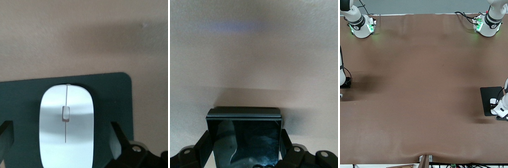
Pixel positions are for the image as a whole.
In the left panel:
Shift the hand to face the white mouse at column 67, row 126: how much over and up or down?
right by 0.2 in and up by 0.1 in
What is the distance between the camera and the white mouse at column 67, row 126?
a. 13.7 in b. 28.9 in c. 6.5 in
c.
